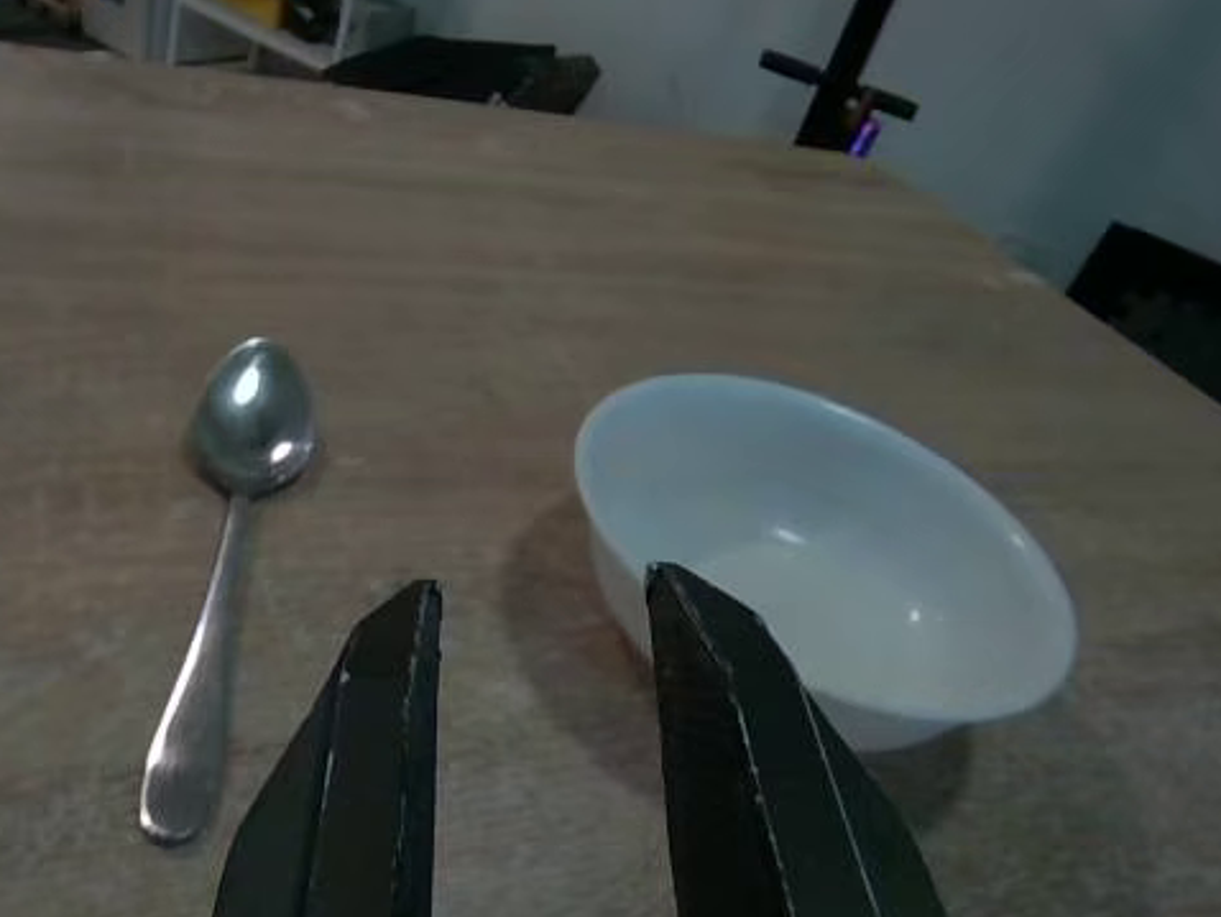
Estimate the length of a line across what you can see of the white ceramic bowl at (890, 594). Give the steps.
True size ≈ 13.5 cm
Edges: (575, 455), (1065, 672)
Size in the image = √((1065 - 575)² + (672 - 455)²) = 536 px
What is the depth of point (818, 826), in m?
0.074
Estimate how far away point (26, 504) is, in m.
0.282
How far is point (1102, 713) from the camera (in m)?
0.321
